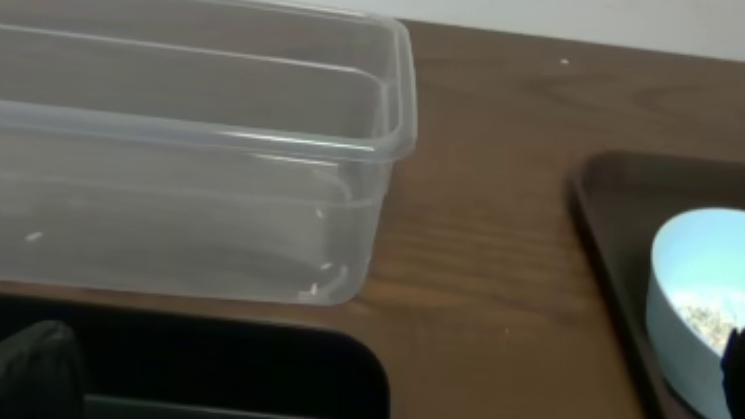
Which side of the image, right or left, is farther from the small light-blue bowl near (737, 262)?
left
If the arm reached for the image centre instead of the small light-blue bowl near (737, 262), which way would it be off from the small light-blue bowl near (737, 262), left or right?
left
